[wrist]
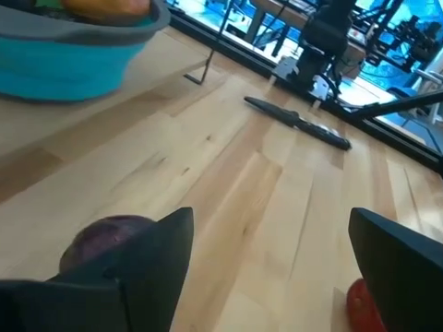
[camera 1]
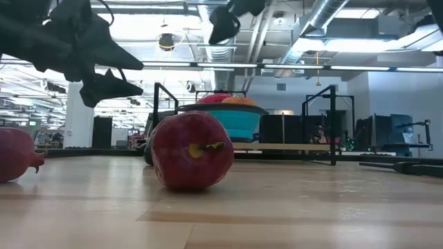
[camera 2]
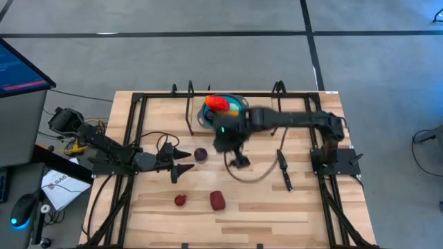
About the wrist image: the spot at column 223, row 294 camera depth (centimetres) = 23
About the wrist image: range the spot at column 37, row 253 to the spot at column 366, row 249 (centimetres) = 21
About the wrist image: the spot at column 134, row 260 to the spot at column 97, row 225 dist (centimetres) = 13
